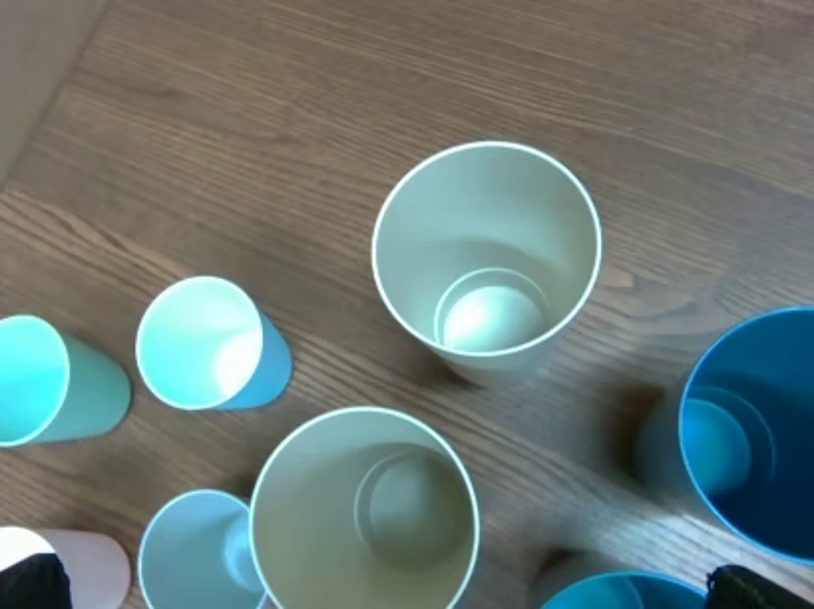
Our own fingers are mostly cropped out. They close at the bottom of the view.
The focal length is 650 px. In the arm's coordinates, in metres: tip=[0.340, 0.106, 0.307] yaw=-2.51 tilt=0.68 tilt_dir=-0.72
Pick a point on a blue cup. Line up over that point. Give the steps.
Blue cup: at (42, 389)
Spot straight below the gripper: (475, 519)
Error right in the image ≈ -0.295 m
Error up in the image ≈ 0.082 m
Image right, in the arm's axes = (cos(yaw), sin(yaw)) = (cos(-2.51), sin(-2.51)) = (-0.807, -0.590)
Image up, in the arm's axes = (-sin(yaw), cos(yaw)) = (0.590, -0.807)
Move = error right · image right + error up · image up = -0.295 · (-0.807, -0.590) + 0.082 · (0.590, -0.807) = (0.286, 0.108) m
New position = tip + move = (0.340, 0.106) + (0.286, 0.108) = (0.626, 0.214) m
Length of the move = √(0.286² + 0.108²) = 0.306 m
Lined up to begin with (within 0.02 m)? 0.306 ≥ 0.02, so no
